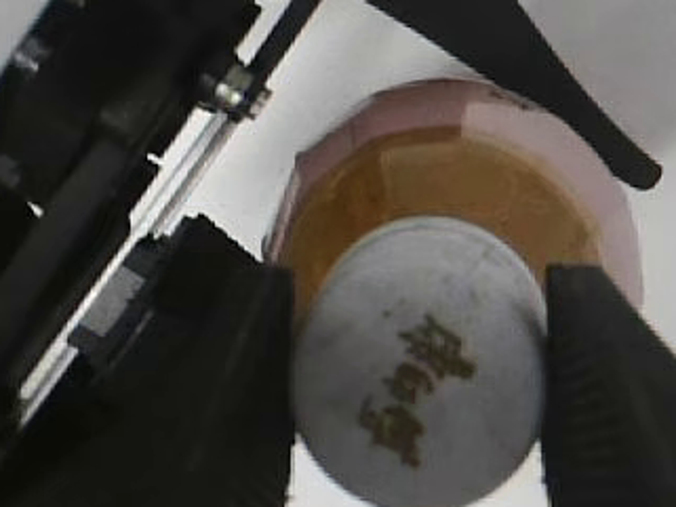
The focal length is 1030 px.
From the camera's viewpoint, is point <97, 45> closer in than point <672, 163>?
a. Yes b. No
a

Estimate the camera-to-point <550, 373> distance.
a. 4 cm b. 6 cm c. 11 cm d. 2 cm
c

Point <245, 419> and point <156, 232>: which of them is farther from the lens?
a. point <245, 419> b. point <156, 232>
b

